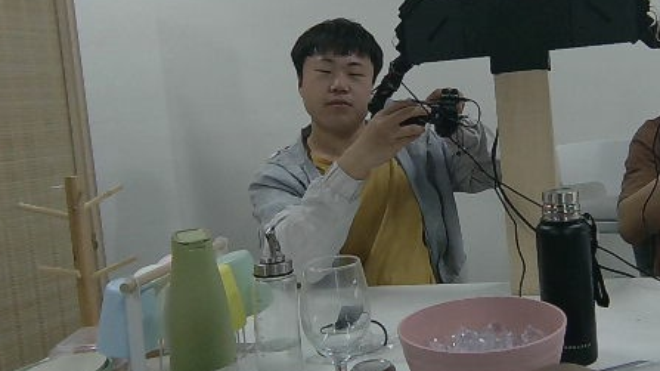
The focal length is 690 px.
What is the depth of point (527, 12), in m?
1.171
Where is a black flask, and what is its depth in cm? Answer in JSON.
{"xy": [564, 241], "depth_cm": 87.0}
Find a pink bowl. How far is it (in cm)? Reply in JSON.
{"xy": [440, 321], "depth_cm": 86.8}
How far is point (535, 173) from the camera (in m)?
1.201
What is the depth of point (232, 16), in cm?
266.6
